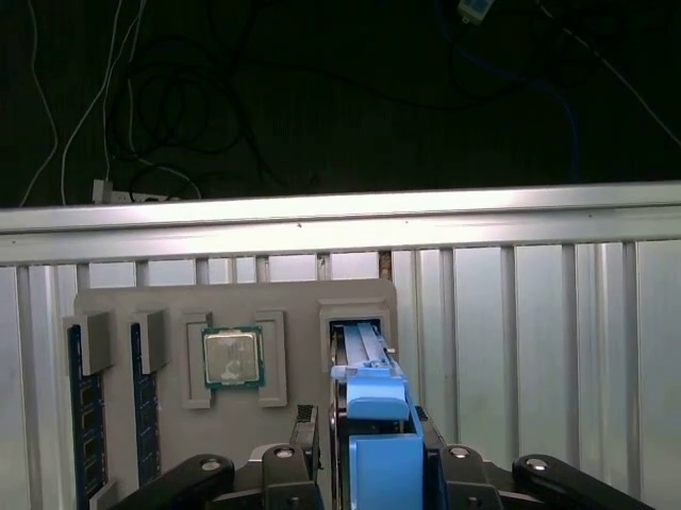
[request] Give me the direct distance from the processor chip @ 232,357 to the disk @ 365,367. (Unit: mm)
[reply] 133mm
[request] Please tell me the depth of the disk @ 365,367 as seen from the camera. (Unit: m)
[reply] 0.150m.
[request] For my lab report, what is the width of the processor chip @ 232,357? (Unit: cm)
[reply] My estimate is 3.6cm.
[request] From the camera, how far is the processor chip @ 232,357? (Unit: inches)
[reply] Roughly 10.2in from the viewpoint.
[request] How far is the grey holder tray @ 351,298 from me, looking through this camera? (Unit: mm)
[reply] Close to 268mm.
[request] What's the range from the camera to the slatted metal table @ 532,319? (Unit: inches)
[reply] It's 10.9in away.
